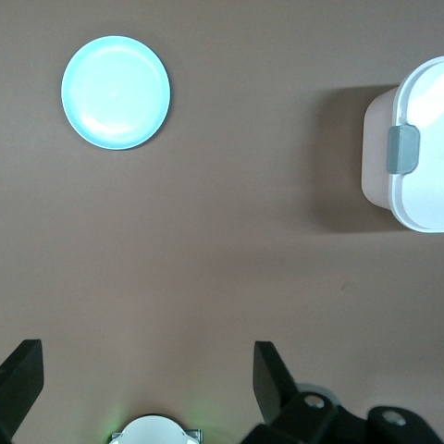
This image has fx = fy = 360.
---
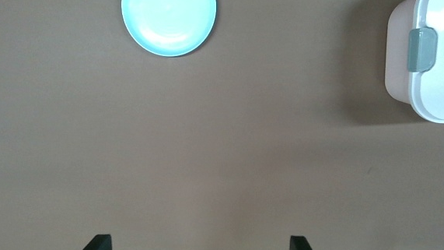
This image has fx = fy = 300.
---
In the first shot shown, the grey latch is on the right.
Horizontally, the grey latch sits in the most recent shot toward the right.
